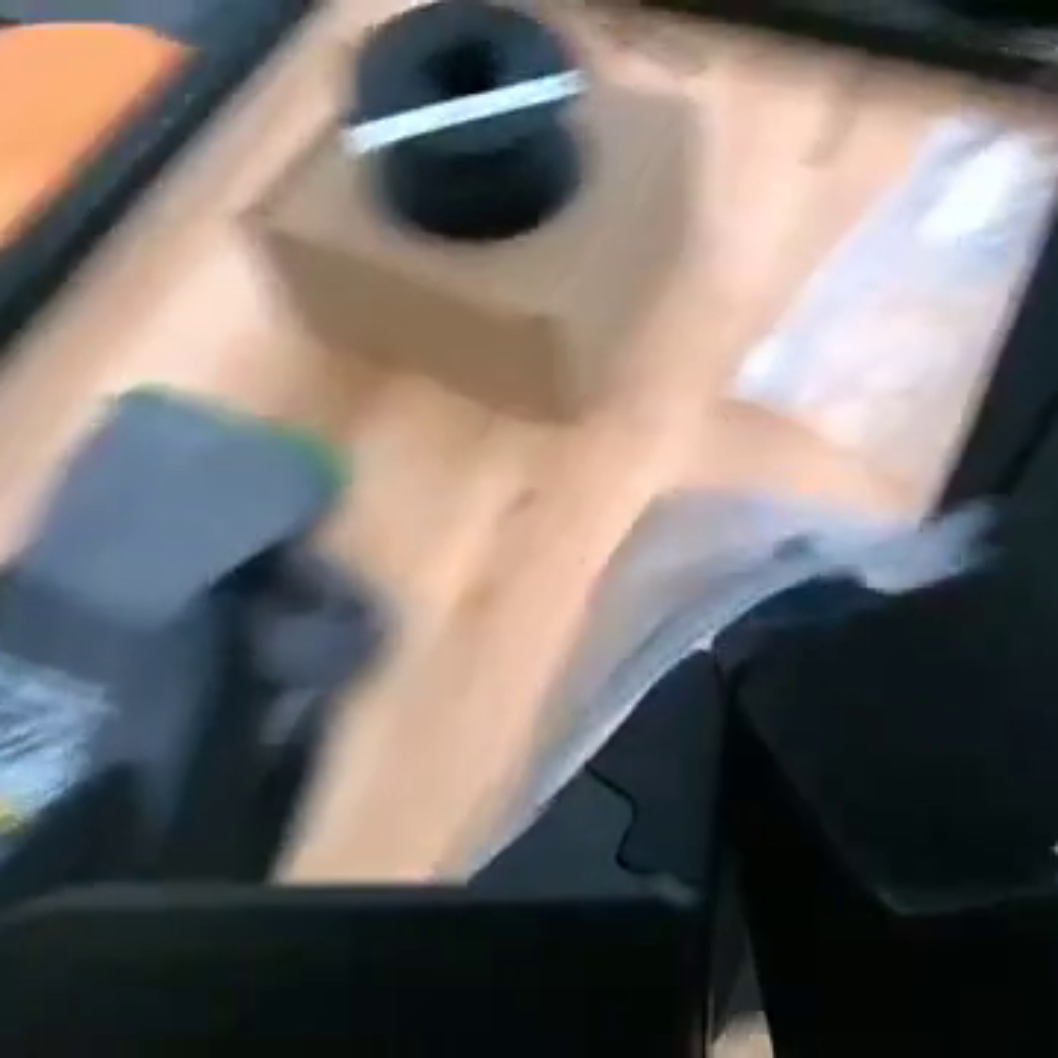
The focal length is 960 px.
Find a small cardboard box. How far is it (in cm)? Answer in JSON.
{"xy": [504, 312], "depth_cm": 27.0}
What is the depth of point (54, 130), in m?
0.469
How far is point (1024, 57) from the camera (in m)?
0.371
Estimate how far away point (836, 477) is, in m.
0.297
